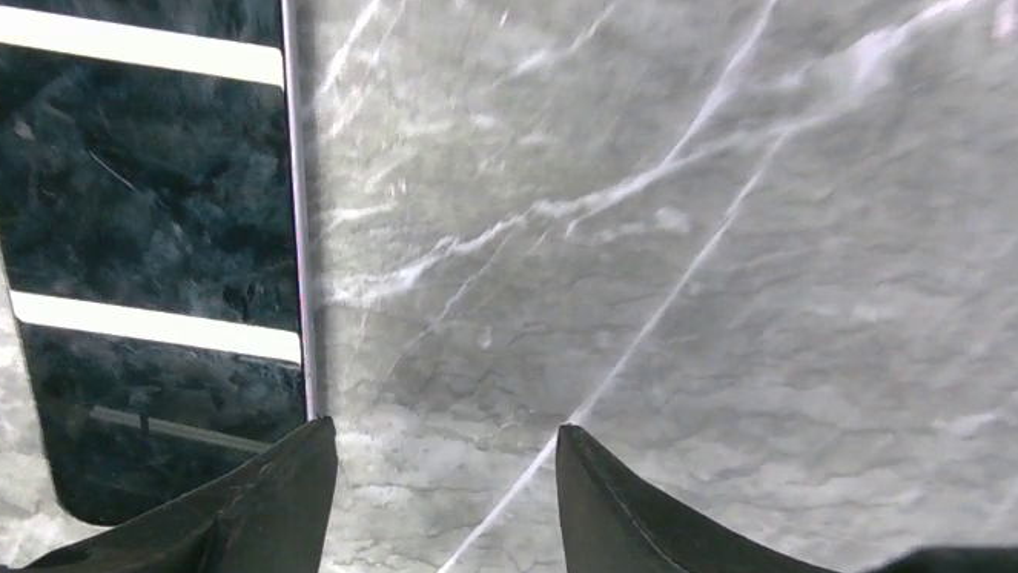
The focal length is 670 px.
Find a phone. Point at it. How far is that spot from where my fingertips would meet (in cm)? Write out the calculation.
Where the fingertips would meet: at (442, 435), depth: about 14.9 cm
Phone: at (132, 86), depth: about 14.9 cm
Ahead = object depth - fingertip depth = 14.9 - 14.9 = 0.0 cm
Right of the fingertips: about -7.0 cm
Down from the fingertips: about -7.8 cm
Total distance = sqrt(ahead^2 + right^2 + down^2) = sqrt(0.0^2 + (-7.0)^2 + (-7.8)^2) = 10.5 cm
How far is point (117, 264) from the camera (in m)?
0.16
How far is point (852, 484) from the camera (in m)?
0.19
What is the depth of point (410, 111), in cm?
15.3
